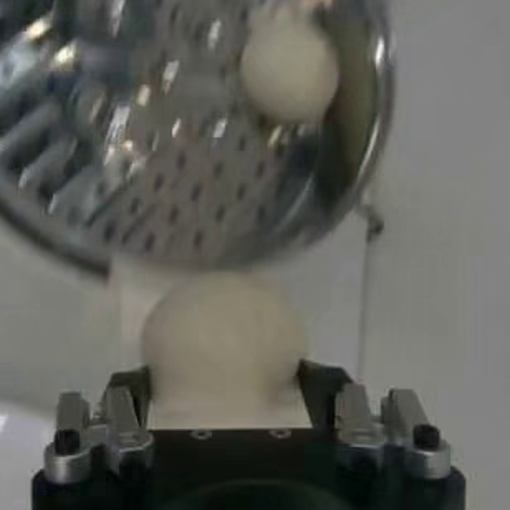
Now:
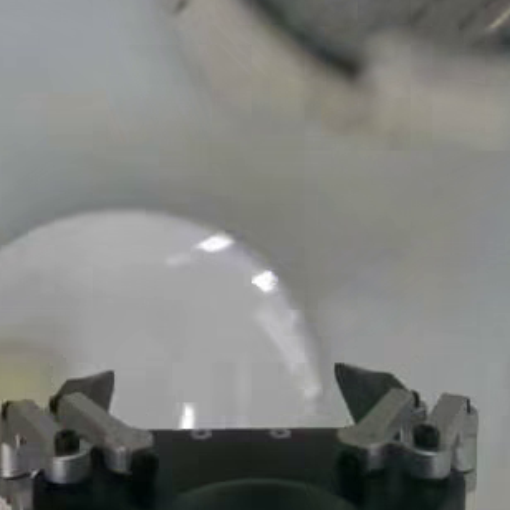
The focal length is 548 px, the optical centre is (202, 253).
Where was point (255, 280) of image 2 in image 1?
hidden
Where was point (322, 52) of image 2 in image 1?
[78, 267]
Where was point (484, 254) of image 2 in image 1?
hidden
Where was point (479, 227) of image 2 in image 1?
hidden
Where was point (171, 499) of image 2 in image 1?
on the gripper
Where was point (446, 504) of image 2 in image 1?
on the gripper
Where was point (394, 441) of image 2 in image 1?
on the gripper
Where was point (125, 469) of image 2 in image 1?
on the gripper
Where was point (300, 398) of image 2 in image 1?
out of view
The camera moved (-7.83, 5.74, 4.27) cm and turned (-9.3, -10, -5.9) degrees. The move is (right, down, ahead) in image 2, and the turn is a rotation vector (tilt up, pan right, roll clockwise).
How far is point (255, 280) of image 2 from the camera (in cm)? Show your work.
In image 1: hidden, so can't triangulate
Depth by eye ≈ 42.7 cm
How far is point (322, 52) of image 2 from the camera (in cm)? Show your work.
In image 1: (78, 267)
Lens distortion: small
With the camera's turn undone = (78, 267) rotated by (9.3, 10, 5.9) degrees = (179, 170)
Shift in x = 179 - 322 = -143 px
Pixels from centre = 179 - 202 = -23 px
Depth = (focal length * move right - pixels from centre * move ahead) / shift = (548 * (-7.83) - (-23) * 4.27) / (-143) = (-4290.84 - (-98.21)) / (-143) = -4192.63 / (-143) = 29.3 cm
